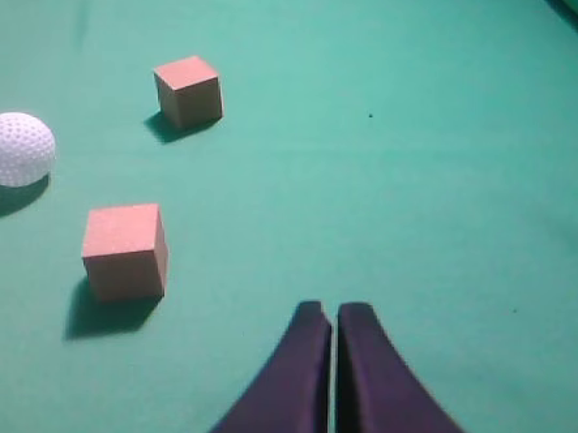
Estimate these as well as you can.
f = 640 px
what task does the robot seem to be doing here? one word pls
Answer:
Picking
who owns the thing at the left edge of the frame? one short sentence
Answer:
I can't tell who owns it from a photo.
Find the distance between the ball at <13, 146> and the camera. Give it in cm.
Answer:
about 33.6 cm
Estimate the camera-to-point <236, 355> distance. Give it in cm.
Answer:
about 27.2 cm
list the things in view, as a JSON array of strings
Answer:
["pink block", "pink block", "white dimpled ball", "green surface", "dark gripper fingers"]
